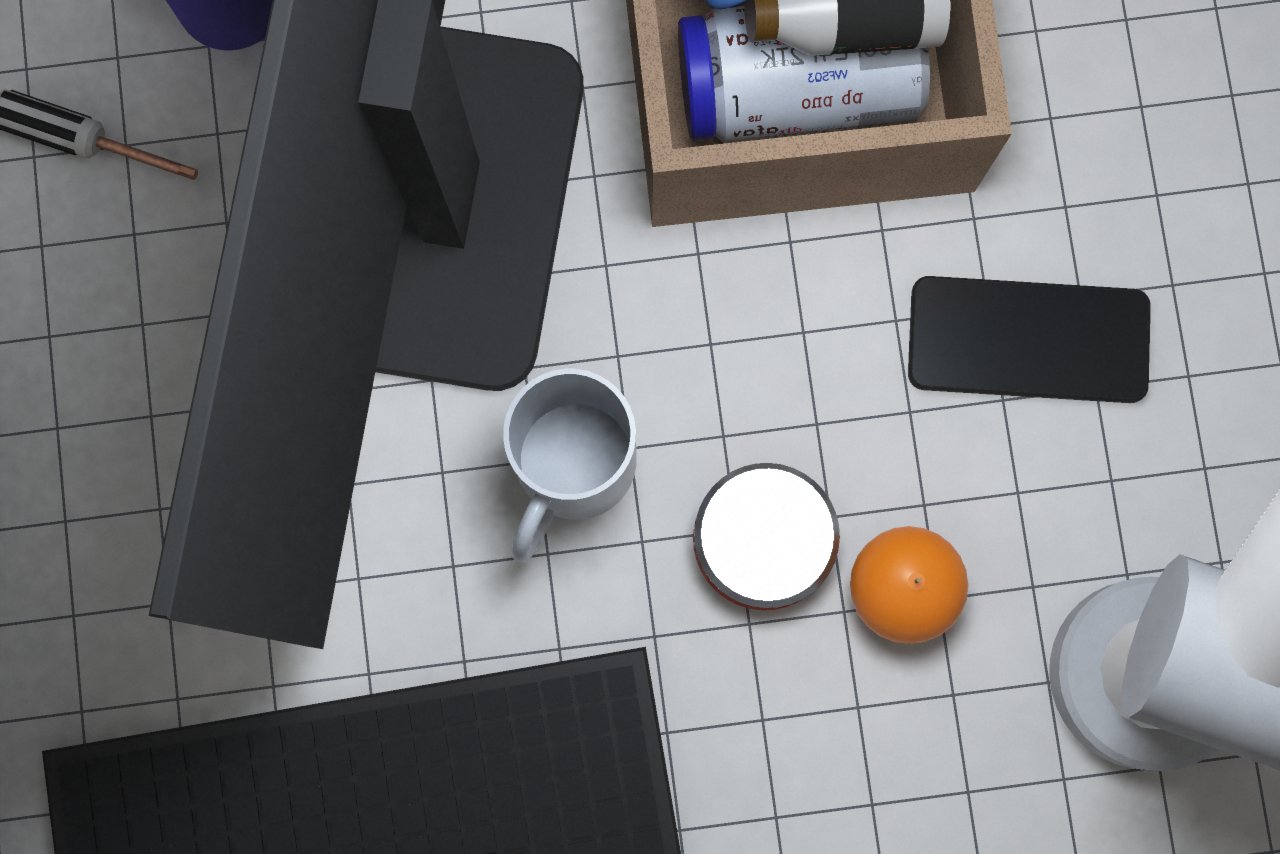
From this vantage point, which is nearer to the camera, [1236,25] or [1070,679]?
[1070,679]

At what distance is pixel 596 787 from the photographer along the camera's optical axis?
1106 mm

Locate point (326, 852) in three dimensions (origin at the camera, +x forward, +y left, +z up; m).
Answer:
(1.104, 0.181, -0.246)

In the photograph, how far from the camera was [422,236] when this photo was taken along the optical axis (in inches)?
45.12

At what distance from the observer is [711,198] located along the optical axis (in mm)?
1122

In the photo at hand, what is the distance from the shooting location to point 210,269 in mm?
1169

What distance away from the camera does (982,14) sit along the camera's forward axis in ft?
3.50

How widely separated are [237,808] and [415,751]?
4.23 inches

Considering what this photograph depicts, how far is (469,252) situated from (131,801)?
14.93 inches

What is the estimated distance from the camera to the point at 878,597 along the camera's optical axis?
1.08m

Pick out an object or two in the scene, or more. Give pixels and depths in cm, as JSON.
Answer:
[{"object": "monitor", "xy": [327, 278], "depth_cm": 89.7}, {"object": "keyboard", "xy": [390, 773], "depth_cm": 111.0}]

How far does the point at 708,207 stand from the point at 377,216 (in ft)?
0.75

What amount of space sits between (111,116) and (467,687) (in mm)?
418

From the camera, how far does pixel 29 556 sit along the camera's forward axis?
114.3 centimetres

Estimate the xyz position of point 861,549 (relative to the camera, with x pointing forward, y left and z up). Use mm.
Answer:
(1143, -133, -73)

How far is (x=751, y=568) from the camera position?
110.7 cm

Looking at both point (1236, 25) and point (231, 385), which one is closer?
point (231, 385)
